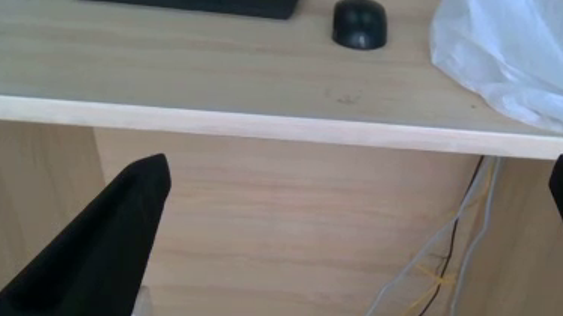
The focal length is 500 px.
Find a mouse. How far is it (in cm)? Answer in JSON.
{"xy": [360, 29], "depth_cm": 44.5}
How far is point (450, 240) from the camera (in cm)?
100.4
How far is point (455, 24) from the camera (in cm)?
39.4
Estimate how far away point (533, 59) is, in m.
0.351
